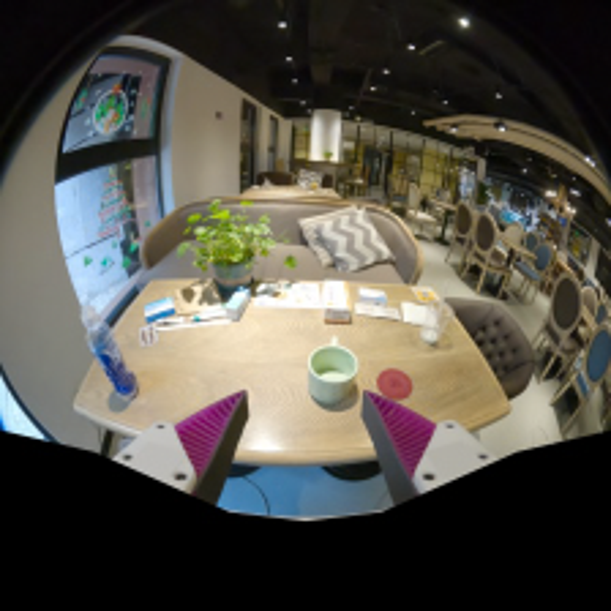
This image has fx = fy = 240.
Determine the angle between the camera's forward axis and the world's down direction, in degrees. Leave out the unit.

53

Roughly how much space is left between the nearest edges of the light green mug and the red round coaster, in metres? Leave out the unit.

0.066

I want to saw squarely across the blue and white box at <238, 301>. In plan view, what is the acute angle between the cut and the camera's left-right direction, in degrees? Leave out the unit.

13

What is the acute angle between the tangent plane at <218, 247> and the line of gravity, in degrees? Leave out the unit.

21

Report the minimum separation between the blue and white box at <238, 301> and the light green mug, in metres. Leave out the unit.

0.272

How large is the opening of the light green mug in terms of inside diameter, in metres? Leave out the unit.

0.095

